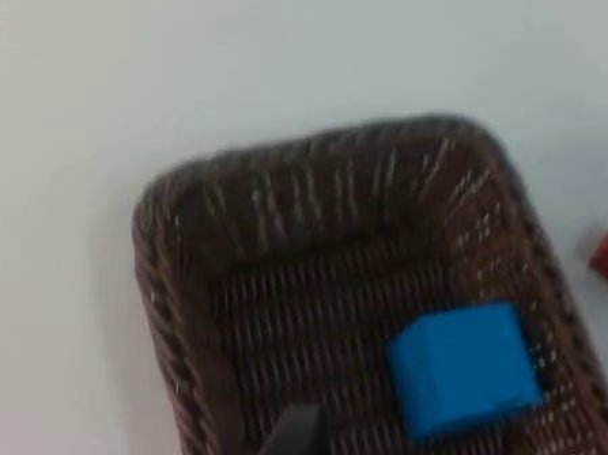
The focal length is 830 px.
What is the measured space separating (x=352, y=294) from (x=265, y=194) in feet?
0.25

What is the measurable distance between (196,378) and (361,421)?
0.10 meters

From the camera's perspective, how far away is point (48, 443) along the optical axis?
15.95 inches

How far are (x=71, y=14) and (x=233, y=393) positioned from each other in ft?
0.81

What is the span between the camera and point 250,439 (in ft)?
1.34

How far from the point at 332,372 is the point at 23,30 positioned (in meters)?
0.26

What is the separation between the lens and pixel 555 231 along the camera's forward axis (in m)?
0.49

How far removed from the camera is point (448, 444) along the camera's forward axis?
1.384 ft

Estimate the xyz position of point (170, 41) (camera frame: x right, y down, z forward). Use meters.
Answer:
(-0.079, -0.111, 0.504)

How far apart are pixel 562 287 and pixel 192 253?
0.592ft

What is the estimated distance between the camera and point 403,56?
1.722ft

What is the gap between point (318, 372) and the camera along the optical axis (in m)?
0.43

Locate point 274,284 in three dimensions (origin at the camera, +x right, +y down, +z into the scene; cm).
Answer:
(-1.6, 3.0, 44.4)

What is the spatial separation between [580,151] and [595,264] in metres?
0.08

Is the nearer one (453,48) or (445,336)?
(445,336)

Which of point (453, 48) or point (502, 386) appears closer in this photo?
point (502, 386)

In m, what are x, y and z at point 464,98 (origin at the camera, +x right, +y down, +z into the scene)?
(0.101, -0.081, 0.519)

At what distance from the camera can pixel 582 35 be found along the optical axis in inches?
21.79

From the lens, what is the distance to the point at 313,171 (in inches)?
16.35

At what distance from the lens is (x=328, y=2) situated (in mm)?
533
